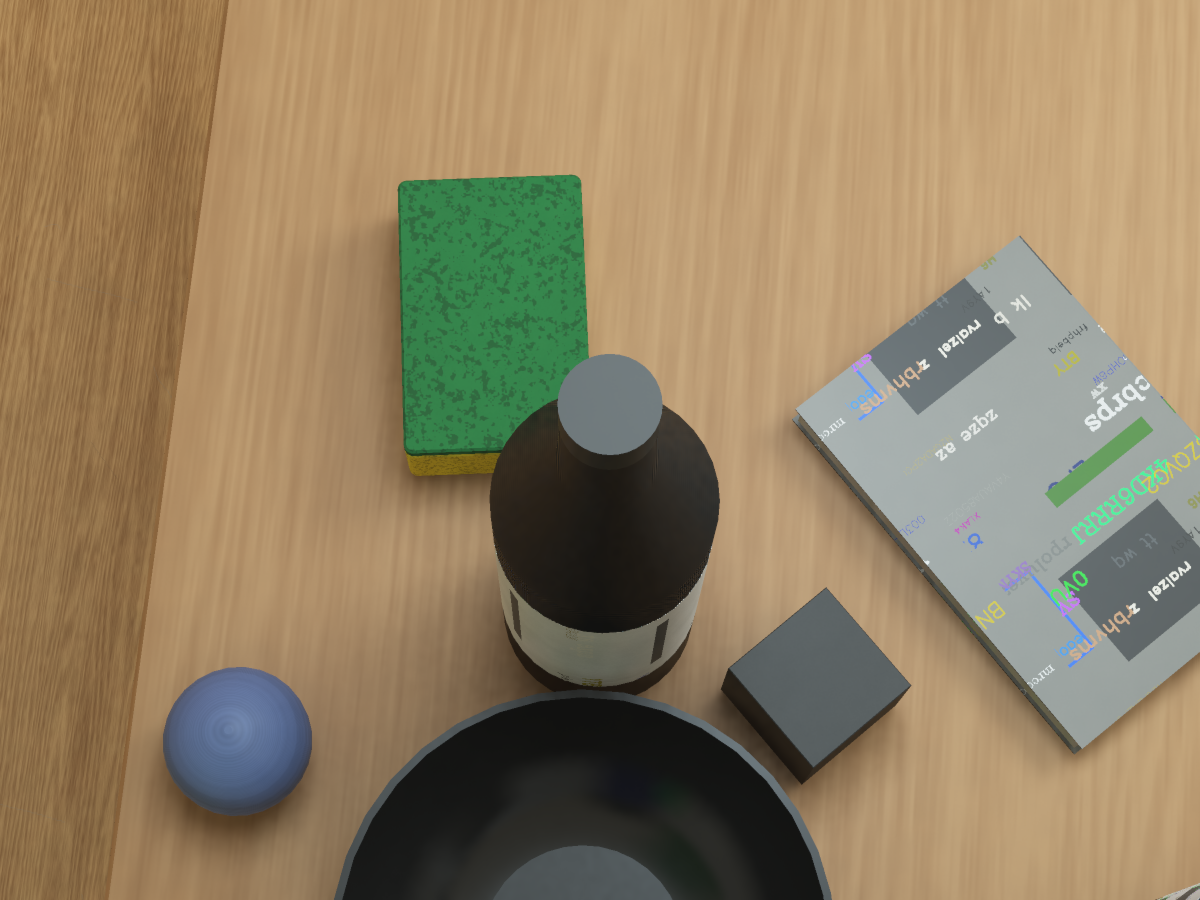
Checking the block @ (814,685) against the bottle @ (602,531), the one with less depth is the bottle.
The estimated depth of the spot at pixel (442,342) from the camera is 99.4 cm.
The estimated depth of the spot at pixel (976,581) from the camera is 99.5 cm.
